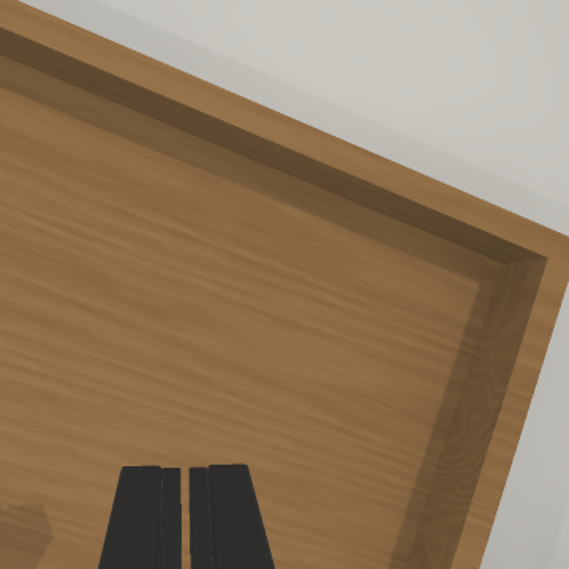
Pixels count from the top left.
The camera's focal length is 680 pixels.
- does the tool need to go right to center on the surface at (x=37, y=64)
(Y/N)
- N.
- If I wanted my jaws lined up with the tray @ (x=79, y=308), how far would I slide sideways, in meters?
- From here, 0.024 m left.
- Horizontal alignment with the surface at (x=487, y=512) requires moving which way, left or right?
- Right, I think.
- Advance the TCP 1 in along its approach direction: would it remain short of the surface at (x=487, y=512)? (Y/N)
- Y.
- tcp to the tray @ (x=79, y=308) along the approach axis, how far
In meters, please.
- Looks like 0.070 m.
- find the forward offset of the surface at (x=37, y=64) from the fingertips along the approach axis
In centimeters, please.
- 9.0 cm from the fingertips.
